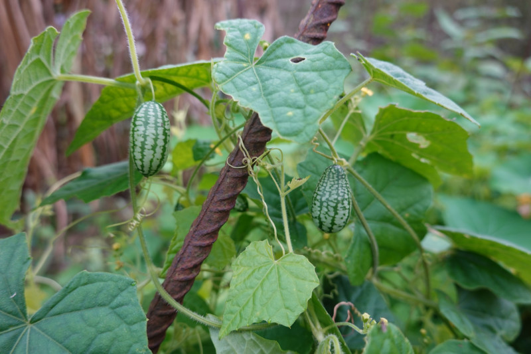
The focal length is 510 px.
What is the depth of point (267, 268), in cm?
17.1
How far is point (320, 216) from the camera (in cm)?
18.5
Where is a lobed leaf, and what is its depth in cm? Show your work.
Location: (280, 78)
Edges: (216, 27), (332, 104)
Size in the image = √((332 − 216)² + (104 − 27)²) = 139 px
Actual size ≈ 4.7 cm
Depth = focal length × actual size ÷ size in the image = 510 × 4.7 ÷ 139 = 17.2 cm
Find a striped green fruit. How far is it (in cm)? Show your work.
Location: (149, 137)
Edges: (148, 176), (151, 101)
Size in the image = √((151 − 148)² + (176 − 101)²) = 75 px
Actual size ≈ 2.6 cm
Depth = focal length × actual size ÷ size in the image = 510 × 2.6 ÷ 75 = 17.7 cm
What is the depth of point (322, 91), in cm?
16.5
